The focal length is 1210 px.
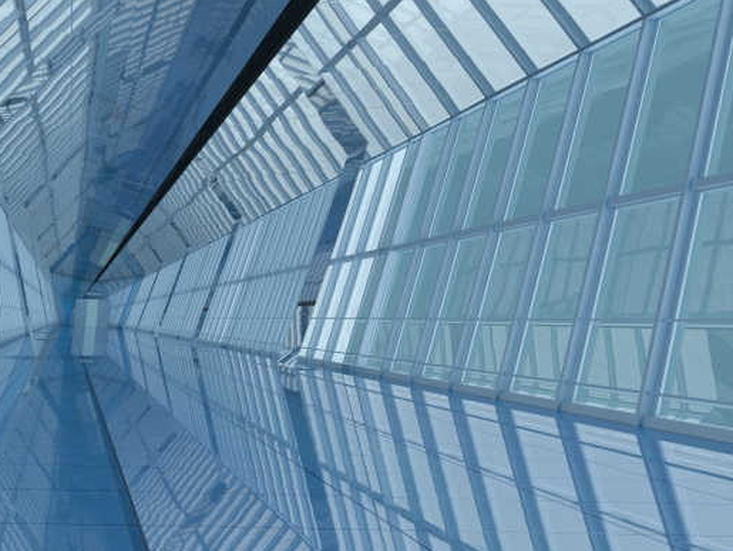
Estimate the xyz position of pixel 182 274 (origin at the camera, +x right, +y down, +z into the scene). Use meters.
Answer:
(-9.01, -0.13, 61.75)

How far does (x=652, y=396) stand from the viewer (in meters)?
12.3

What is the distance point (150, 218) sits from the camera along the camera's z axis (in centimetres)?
3694

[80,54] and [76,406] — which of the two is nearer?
[76,406]

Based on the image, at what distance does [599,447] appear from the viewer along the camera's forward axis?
9633 millimetres

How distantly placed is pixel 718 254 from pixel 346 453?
2993 centimetres

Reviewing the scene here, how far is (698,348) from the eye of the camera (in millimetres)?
35230

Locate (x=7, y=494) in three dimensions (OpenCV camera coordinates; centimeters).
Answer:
(-155, 90, 566)

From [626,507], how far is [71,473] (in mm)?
2681

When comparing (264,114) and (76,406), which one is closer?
(76,406)

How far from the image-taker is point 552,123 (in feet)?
122

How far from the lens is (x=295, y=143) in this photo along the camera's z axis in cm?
2262

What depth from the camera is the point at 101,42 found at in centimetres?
1441

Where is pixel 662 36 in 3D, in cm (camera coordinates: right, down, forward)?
(959, -750, 3902)

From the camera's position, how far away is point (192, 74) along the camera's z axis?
15.1m

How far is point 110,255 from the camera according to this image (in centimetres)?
5969

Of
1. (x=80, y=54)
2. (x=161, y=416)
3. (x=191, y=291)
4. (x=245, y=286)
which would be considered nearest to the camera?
(x=161, y=416)

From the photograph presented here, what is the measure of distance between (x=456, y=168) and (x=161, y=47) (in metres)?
25.5

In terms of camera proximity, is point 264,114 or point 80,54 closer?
point 80,54

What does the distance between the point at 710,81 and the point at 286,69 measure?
4.83 metres

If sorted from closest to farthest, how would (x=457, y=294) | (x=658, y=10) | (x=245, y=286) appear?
(x=658, y=10), (x=457, y=294), (x=245, y=286)

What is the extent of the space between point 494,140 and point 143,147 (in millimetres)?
17846

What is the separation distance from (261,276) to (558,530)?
3544cm
